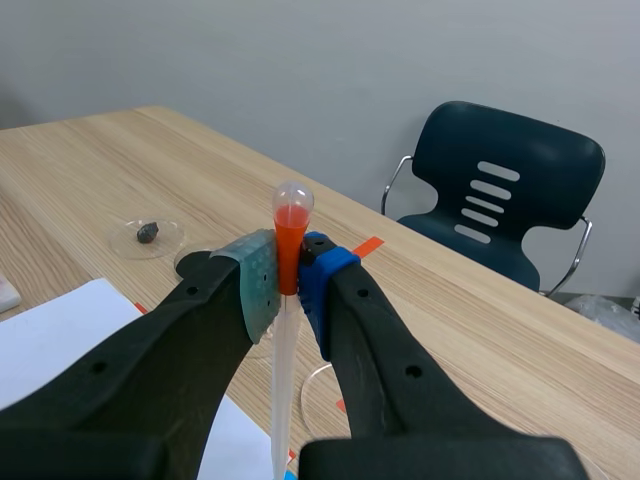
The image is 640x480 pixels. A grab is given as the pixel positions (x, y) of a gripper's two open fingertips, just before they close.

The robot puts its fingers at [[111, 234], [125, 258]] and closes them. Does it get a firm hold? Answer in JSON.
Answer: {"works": false, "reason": "misses"}

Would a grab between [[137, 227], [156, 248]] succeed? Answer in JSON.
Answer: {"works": true}

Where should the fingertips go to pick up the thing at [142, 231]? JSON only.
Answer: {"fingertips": [[136, 249], [163, 224]]}

